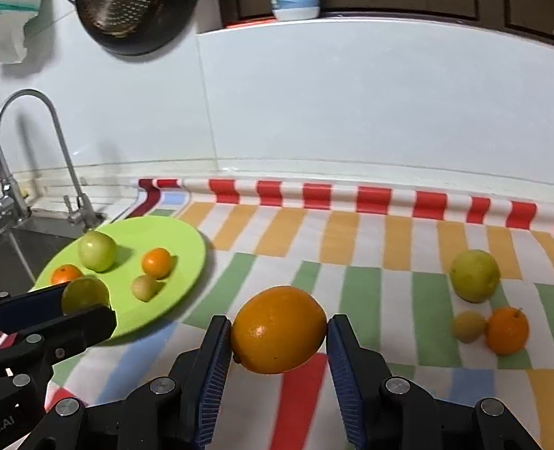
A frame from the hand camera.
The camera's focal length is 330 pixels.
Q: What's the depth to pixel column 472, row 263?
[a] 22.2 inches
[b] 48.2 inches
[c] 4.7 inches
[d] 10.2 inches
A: d
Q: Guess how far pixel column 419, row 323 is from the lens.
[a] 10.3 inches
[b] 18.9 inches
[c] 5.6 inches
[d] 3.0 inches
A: a
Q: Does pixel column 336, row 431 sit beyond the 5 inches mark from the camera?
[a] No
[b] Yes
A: b
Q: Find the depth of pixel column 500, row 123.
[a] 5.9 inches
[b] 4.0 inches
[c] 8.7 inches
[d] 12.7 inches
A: d
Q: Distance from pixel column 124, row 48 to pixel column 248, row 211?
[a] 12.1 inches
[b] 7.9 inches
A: a
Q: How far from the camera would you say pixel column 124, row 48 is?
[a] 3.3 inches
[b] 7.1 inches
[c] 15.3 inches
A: c
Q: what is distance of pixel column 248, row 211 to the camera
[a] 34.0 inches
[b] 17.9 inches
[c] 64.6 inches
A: b
